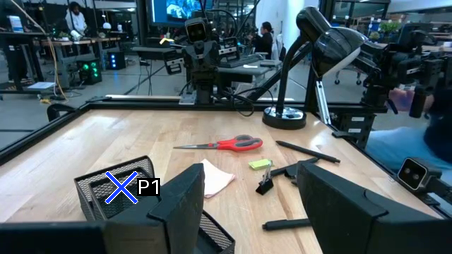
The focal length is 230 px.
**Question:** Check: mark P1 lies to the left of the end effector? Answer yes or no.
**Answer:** yes

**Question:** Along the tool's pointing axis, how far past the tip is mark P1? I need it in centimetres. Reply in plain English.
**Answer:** 16.0 cm from the fingertips.

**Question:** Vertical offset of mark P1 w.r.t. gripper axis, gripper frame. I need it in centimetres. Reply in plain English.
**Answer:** Looks like 12.0 cm down.

